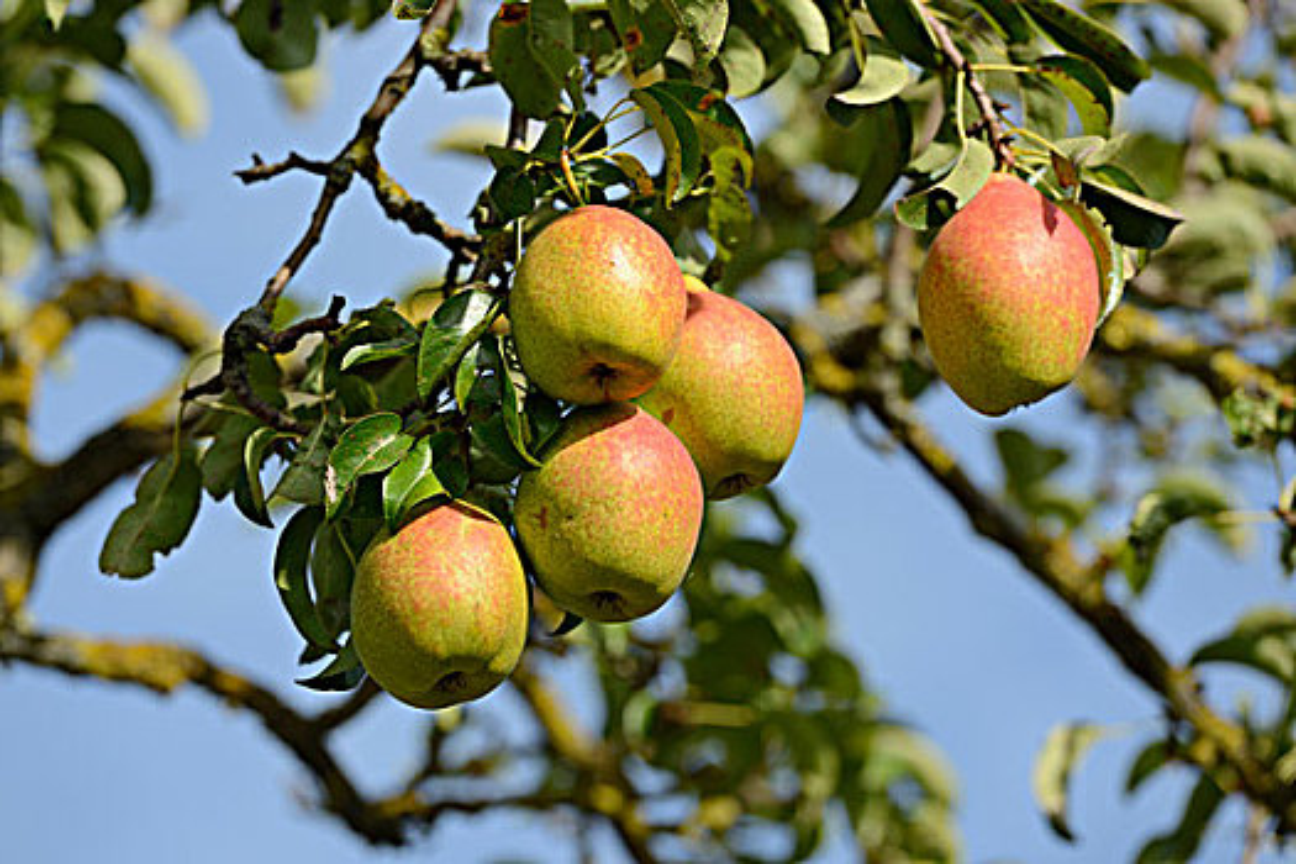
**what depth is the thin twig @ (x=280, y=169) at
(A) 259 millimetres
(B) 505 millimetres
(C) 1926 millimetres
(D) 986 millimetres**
D

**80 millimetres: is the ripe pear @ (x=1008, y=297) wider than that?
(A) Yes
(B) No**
B

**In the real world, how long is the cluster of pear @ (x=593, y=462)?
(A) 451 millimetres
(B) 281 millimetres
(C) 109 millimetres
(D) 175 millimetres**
D

